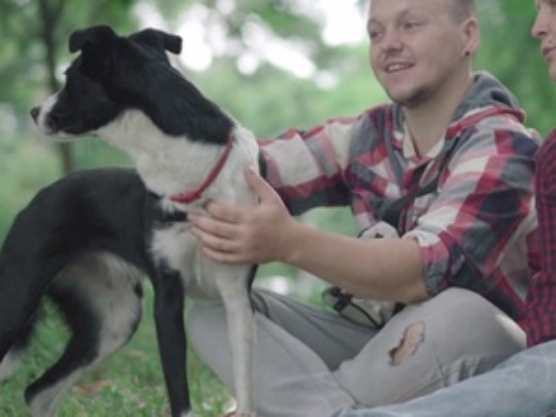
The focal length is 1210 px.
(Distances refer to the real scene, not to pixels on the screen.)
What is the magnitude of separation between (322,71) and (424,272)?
33072 mm

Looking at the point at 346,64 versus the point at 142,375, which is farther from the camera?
the point at 346,64

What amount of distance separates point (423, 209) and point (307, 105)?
35383 millimetres

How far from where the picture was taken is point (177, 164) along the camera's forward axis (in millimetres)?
3430

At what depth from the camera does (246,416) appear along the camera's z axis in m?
2.69

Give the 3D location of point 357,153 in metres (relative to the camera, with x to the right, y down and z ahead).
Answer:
(0.27, -0.18, 4.01)

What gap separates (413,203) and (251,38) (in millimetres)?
23457

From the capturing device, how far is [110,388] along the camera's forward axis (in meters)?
5.03

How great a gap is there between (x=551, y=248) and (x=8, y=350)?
5.80ft

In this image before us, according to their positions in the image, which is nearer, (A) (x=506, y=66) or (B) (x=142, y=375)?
(B) (x=142, y=375)

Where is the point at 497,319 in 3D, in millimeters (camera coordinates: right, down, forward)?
(626, 316, 3402)

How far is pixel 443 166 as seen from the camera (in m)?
3.69

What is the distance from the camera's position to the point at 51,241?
3820 mm

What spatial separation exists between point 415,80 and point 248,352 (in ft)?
3.24

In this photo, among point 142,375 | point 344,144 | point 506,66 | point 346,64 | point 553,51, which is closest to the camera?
point 553,51

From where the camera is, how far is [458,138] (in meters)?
3.65

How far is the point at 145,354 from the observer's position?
601 centimetres

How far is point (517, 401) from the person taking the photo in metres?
2.70

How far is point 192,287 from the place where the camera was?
3612 mm

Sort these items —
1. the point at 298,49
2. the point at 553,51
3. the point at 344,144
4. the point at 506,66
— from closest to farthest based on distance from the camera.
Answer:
the point at 553,51 → the point at 344,144 → the point at 506,66 → the point at 298,49

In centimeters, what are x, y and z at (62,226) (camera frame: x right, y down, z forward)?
(-67, 6, 382)

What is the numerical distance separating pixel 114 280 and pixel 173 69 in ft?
2.67
